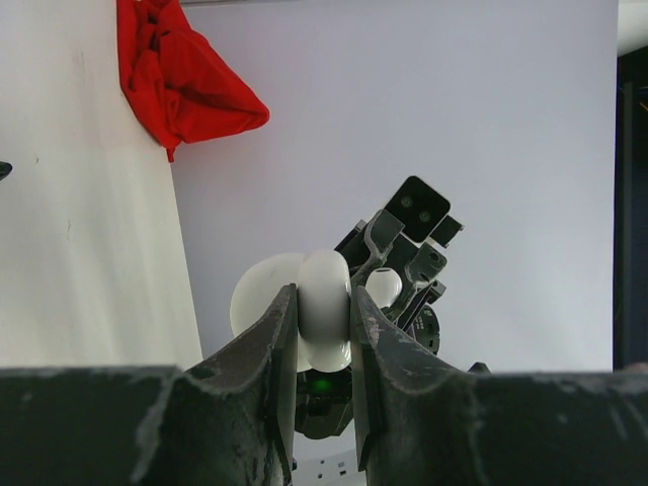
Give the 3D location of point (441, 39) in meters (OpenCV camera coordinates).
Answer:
(0.219, -0.396, 0.767)

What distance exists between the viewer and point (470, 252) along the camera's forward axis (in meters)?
0.836

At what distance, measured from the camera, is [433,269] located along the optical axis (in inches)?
10.44

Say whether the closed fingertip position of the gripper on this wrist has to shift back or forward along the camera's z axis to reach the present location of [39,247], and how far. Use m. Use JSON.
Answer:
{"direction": "forward", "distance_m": 0.128}

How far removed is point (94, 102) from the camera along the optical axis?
0.399 m

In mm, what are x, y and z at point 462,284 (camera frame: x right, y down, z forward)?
(282, 90, 844)

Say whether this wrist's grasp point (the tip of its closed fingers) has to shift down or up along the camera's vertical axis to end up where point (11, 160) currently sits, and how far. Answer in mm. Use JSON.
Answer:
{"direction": "up", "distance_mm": 73}

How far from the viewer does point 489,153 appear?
0.812 m

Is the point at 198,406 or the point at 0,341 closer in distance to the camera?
the point at 198,406

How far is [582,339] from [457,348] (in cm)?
30.9

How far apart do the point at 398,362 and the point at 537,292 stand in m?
0.912

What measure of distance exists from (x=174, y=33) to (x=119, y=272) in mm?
355

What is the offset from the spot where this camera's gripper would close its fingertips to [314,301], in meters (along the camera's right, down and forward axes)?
(-0.003, 0.002, -0.009)

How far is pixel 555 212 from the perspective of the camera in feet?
2.791

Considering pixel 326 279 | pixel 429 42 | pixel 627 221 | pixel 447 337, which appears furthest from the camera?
pixel 627 221

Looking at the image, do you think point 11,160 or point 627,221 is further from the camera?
point 627,221

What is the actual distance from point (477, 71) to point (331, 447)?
32.71 inches

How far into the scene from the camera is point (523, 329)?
0.879 metres

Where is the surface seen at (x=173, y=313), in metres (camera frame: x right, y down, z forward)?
(-0.233, 0.106, 0.585)

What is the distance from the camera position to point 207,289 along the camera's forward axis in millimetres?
770

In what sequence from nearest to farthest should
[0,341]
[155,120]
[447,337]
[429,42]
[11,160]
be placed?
1. [0,341]
2. [11,160]
3. [155,120]
4. [429,42]
5. [447,337]

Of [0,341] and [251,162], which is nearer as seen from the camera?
[0,341]

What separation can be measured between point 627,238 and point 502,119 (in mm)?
1692

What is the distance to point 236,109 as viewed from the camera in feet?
1.949

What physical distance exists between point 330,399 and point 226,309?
49.3 cm

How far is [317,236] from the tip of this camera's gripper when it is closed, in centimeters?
63.8

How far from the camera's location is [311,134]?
75.7cm
